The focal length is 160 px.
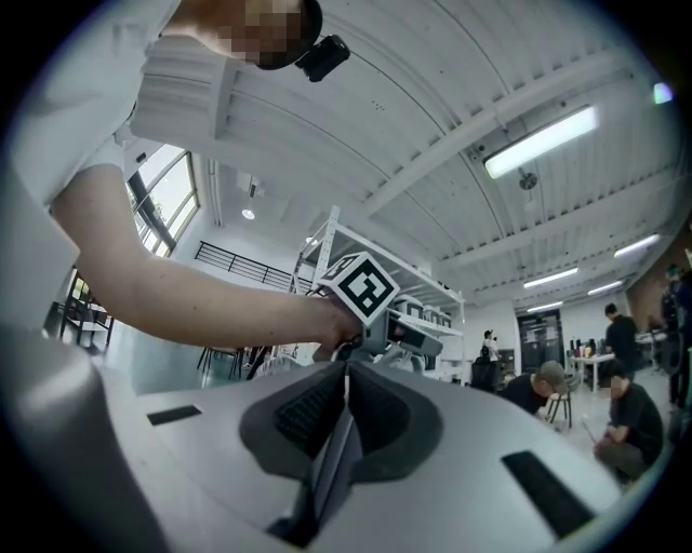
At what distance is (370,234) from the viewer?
2186mm

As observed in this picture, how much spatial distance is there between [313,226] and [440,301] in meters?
4.289

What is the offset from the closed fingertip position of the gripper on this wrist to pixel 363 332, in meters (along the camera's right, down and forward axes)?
(0.026, 0.009, 0.073)

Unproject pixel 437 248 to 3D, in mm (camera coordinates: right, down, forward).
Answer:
(1585, -496, 2633)

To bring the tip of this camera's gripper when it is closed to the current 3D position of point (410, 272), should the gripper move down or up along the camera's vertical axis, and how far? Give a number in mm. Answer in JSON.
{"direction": "up", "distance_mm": 92}

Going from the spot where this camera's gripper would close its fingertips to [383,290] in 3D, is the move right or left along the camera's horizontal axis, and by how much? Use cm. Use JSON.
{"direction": "right", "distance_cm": 5.0}

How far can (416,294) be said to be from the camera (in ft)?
6.040

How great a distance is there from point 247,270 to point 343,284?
729.9 cm

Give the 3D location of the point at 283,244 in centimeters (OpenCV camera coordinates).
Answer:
(-279.9, -144.6, 690.6)

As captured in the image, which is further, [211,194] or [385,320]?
[211,194]

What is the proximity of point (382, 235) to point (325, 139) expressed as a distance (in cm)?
134.6

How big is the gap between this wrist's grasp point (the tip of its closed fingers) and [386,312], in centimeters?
10.2

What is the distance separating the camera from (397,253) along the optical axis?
96.98 inches

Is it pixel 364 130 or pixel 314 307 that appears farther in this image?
pixel 364 130

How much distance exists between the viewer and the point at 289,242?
6915 mm

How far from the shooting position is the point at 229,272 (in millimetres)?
5844

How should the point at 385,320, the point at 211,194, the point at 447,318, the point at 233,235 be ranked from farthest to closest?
the point at 233,235 → the point at 211,194 → the point at 447,318 → the point at 385,320

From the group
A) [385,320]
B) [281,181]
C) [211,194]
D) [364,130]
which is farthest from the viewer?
[211,194]

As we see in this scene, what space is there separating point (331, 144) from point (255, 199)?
507.4cm

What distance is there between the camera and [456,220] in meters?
1.977

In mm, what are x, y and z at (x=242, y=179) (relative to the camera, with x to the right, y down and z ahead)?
(-3354, -3142, 4281)

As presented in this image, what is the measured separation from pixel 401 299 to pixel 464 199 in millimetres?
1523

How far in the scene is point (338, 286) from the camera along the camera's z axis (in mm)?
179

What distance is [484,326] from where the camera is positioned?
3877 mm

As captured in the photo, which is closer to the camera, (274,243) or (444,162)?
(444,162)

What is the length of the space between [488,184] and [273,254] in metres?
7.051

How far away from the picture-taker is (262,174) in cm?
138.5
